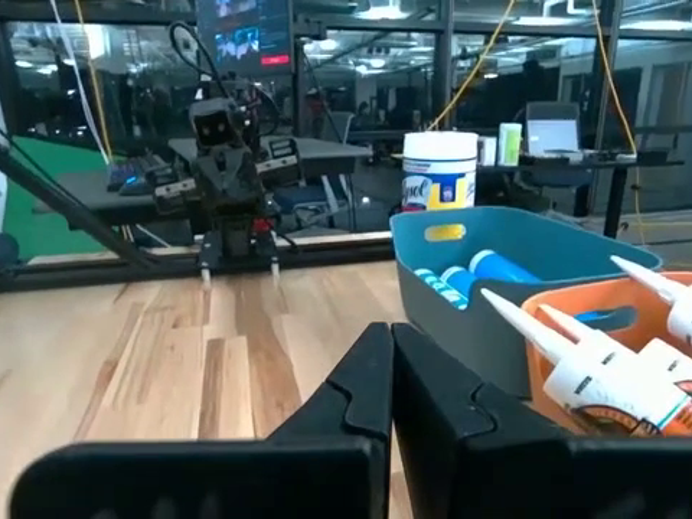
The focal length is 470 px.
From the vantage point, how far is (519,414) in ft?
0.21

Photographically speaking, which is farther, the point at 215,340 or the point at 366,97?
the point at 366,97

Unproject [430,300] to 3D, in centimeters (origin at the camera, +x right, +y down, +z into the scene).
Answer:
(9.0, 4.4, 50.2)

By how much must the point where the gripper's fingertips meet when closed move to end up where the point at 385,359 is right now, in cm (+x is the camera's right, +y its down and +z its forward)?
(-0.5, -0.1, -2.6)

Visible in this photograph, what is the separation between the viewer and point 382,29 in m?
3.64

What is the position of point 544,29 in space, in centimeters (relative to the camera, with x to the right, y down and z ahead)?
(166.5, -193.2, 390.0)

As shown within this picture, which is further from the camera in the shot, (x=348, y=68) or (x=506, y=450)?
(x=348, y=68)

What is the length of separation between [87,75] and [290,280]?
3.55 metres

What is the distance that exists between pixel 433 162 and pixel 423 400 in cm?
62.7

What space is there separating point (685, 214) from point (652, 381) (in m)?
5.68

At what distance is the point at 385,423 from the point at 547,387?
0.812 feet

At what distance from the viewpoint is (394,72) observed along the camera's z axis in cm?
376.3

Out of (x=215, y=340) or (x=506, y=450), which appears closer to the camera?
(x=506, y=450)

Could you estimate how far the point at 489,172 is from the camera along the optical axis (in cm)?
243.2

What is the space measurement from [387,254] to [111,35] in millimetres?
3535

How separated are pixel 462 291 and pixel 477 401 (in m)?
0.52

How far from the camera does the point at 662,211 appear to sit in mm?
4709

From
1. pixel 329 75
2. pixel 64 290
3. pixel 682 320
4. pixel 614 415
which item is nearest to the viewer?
pixel 614 415

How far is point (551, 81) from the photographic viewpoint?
13.197 ft

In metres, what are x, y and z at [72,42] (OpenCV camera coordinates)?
(-1.968, -1.562, 3.367)

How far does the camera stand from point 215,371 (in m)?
0.49

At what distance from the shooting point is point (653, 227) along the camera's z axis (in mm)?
4389

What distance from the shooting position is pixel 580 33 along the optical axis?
12.993ft

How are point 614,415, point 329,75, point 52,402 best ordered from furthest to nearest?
point 329,75
point 52,402
point 614,415

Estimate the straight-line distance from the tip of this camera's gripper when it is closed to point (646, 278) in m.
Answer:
0.31

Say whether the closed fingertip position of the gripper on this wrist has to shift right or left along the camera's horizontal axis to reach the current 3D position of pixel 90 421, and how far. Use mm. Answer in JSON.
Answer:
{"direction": "left", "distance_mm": 236}

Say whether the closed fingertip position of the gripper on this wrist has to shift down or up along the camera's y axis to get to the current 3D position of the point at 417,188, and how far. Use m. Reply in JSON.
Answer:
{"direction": "up", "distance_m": 0.123}
